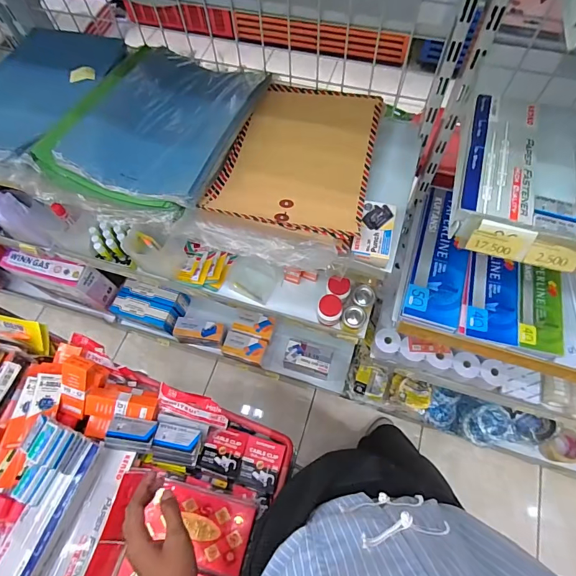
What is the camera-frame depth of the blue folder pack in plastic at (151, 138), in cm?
67.9
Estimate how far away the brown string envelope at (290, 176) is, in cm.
67.9
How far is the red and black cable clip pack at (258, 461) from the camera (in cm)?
63.0
